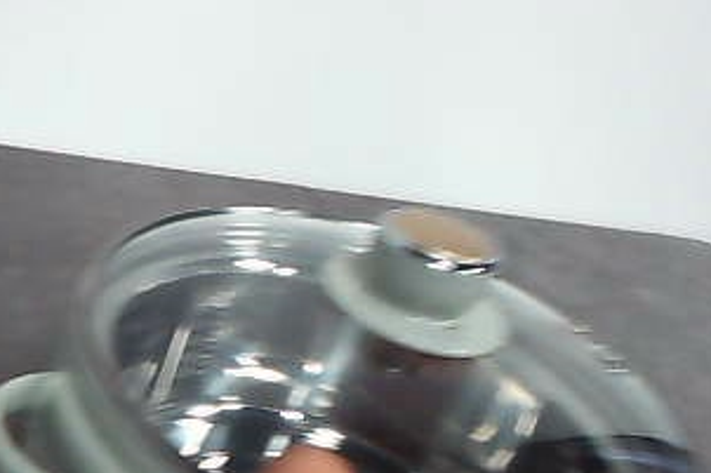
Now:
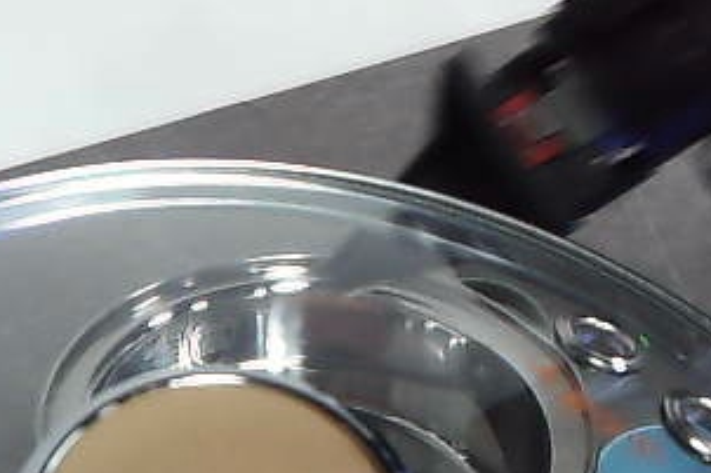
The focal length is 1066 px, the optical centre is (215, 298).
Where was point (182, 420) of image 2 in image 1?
moved
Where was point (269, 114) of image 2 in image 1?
[324, 205]
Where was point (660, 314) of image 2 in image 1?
moved
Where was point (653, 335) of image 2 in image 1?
moved
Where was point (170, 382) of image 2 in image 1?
moved
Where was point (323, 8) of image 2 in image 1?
[408, 129]
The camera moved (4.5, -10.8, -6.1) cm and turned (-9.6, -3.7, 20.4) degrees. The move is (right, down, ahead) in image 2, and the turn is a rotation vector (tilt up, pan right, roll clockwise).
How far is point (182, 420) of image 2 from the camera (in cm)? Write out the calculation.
Match in image 1: it moved, so can't triangulate
Depth by eye ≈ 11.0 cm
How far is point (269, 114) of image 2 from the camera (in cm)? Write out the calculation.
Match in image 1: (324, 205)
Lens distortion: small
With the camera's turn undone = (324, 205) rotated by (9.6, 3.7, -20.4) degrees = (324, -24)
Parallax in y = -24 - 114 = -138 px
Pixels from centre = -24 - 298 = -322 px
Depth = (focal length × move down - pixels from centre × move ahead) / parallax = (1066 × (-10.8) - (-322) × (-6.1)) / (-138) = (-11512.8 - 1964.2) / (-138) = -13477 / (-138) = 97.7 cm
